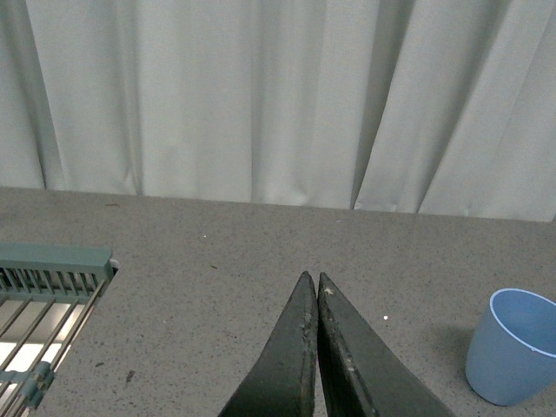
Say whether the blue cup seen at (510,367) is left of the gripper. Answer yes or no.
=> No.
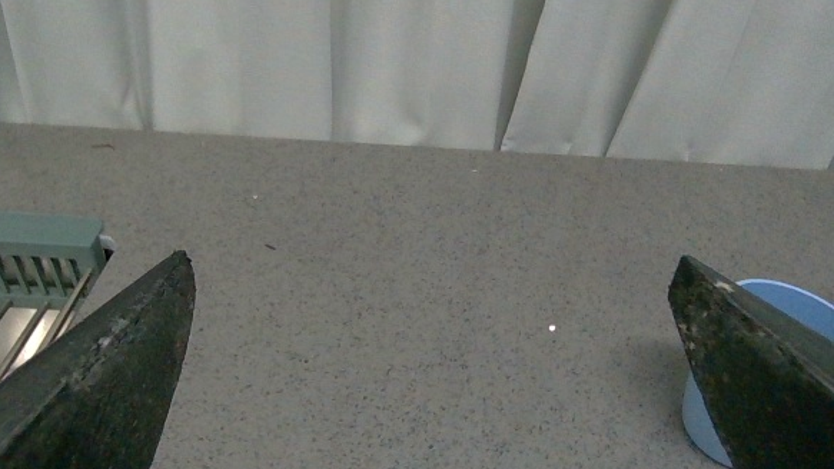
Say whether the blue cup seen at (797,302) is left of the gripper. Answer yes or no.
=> No.
